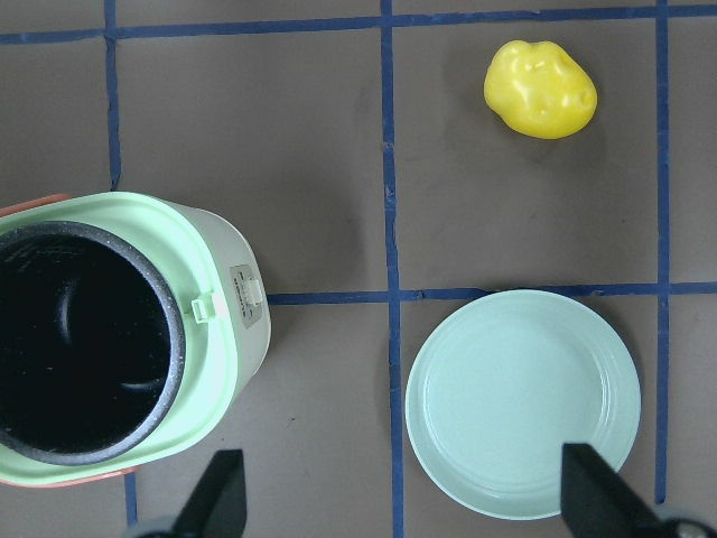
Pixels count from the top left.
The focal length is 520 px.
* **measured depth of the yellow pepper (inches):** 16.0
* **axial distance tip to the green plate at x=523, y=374 (inches):** 11.7
* **required lateral move for the yellow pepper:** right
* **Wrist-cam up/down from the gripper axis toward the yellow pepper:** up
